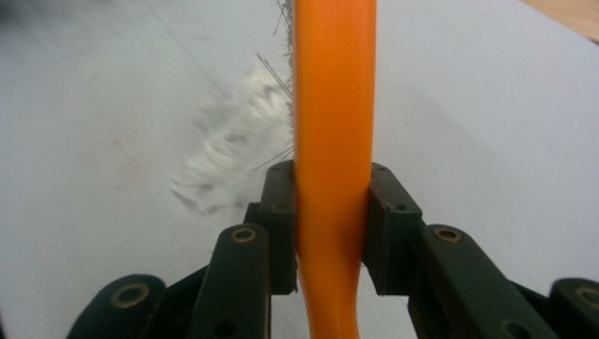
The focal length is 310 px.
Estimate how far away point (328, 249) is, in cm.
9.1
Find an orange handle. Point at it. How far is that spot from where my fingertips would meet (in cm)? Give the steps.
Where the fingertips would meet: at (323, 187), depth: about 11.2 cm
Orange handle: at (334, 23), depth: about 8.0 cm
Forward = object depth - fingertip depth = 8.0 - 11.2 = -3.2 cm
Right of the fingertips: about 0.0 cm
Down from the fingertips: about -4.5 cm
Distance = sqrt(forward^2 + right^2 + down^2) = sqrt((-3.2)^2 + 0.0^2 + (-4.5)^2) = 5.5 cm
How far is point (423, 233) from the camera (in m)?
0.073
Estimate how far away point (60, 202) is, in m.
0.218
